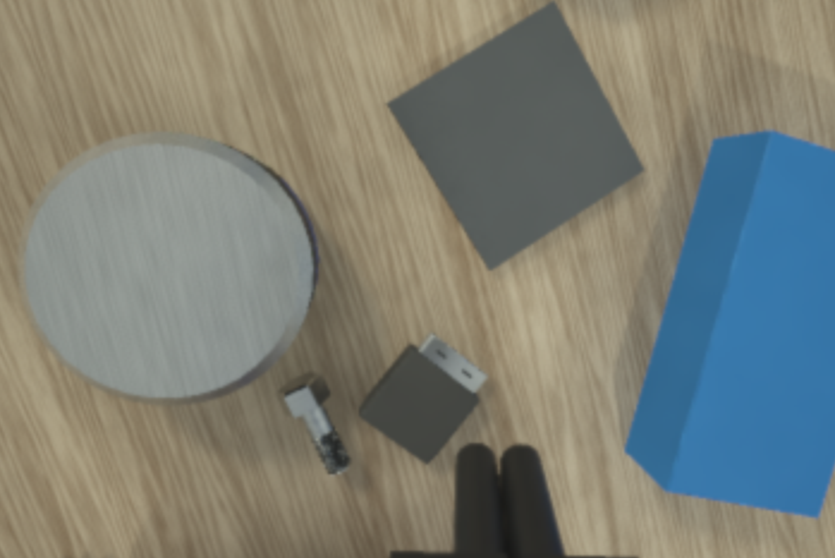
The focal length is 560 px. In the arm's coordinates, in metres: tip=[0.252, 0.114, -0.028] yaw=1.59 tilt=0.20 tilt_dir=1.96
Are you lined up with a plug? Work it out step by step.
Plug: pixel (424, 396)
Going straight down, the gripper lands at: (451, 388)
Error right in the image: about -0.010 m
Error up in the image: about -0.003 m
Image right, in the arm's axes = (cos(yaw), sin(yaw)) = (cos(1.59), sin(1.59)) = (-0.019, 1.000)
Image up, in the arm's axes = (-sin(yaw), cos(yaw)) = (-1.000, -0.019)
Move = error right * image right + error up * image up = -0.010 * (-0.019, 1.000) + (-0.003) * (-1.000, -0.019) = (0.003, -0.010) m
New position = tip + move = (0.252, 0.114) + (0.003, -0.010) = (0.255, 0.104) m
Distance to move = sqrt(0.003^2 + (-0.010)^2) = 0.010 m
Lined up (within 0.02 m)? 0.010 < 0.02, so yes
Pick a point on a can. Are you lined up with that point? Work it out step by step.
Can: pixel (168, 267)
Going straight down, the gripper lands at: (451, 388)
Error right in the image: about -0.091 m
Error up in the image: about 0.050 m
Image right, in the arm's axes = (cos(yaw), sin(yaw)) = (cos(1.59), sin(1.59)) = (-0.019, 1.000)
Image up, in the arm's axes = (-sin(yaw), cos(yaw)) = (-1.000, -0.019)
Move = error right * image right + error up * image up = -0.091 * (-0.019, 1.000) + 0.050 * (-1.000, -0.019) = (-0.048, -0.092) m
New position = tip + move = (0.252, 0.114) + (-0.048, -0.092) = (0.204, 0.022) m
Distance to move = sqrt((-0.048)^2 + (-0.092)^2) = 0.104 m
Lined up (within 0.02 m)? 0.104 >= 0.02, so no
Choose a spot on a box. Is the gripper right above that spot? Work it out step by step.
Box: pixel (771, 322)
Going straight down, the gripper lands at: (451, 388)
Error right in the image: about 0.114 m
Error up in the image: about 0.029 m
Image right, in the arm's axes = (cos(yaw), sin(yaw)) = (cos(1.59), sin(1.59)) = (-0.019, 1.000)
Image up, in the arm's axes = (-sin(yaw), cos(yaw)) = (-1.000, -0.019)
Move = error right * image right + error up * image up = 0.114 * (-0.019, 1.000) + 0.029 * (-1.000, -0.019) = (-0.031, 0.113) m
New position = tip + move = (0.252, 0.114) + (-0.031, 0.113) = (0.221, 0.227) m
Distance to move = sqrt((-0.031)^2 + 0.113^2) = 0.117 m
Lined up (within 0.02 m)? 0.117 >= 0.02, so no
